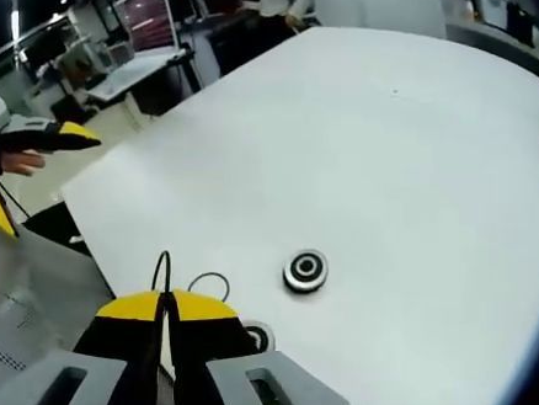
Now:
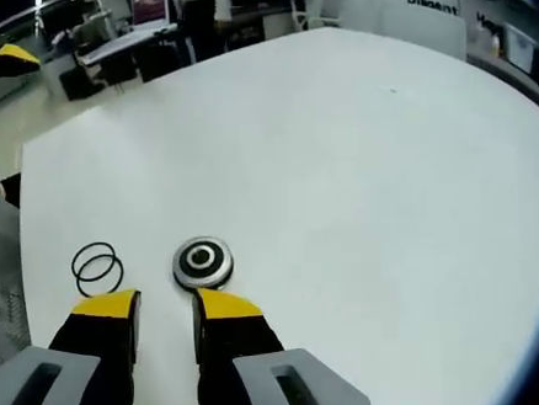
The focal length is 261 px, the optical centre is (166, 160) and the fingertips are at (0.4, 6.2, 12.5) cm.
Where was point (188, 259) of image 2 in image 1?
[297, 267]
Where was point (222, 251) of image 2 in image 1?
[321, 261]
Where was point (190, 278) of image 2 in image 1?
[299, 283]
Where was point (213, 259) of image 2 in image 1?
[315, 267]
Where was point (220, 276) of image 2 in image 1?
[320, 281]
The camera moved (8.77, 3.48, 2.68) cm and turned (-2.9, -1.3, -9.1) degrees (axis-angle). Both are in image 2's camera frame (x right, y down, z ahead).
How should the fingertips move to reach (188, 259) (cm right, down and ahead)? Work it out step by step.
In image 1: (297, 267)
Lens distortion: too large to triangulate
Depth ≈ 16.9 cm
Right of the camera ≈ 1.5 cm
Down from the camera ≈ 6.8 cm
Offset = (right, down, depth) − fingertips = (1.5, 6.8, 16.9) − (0.4, 6.2, 12.5) = (1.1, 0.6, 4.4) cm
Between the fingers? no
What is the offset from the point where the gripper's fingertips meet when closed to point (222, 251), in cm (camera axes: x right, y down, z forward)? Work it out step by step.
In image 1: (321, 261)
Lens distortion: too large to triangulate
Depth ≈ 16.9 cm
Right of the camera ≈ 3.8 cm
Down from the camera ≈ 6.3 cm
Offset = (right, down, depth) − fingertips = (3.8, 6.3, 16.9) − (0.4, 6.2, 12.5) = (3.4, 0.1, 4.4) cm
Between the fingers? no
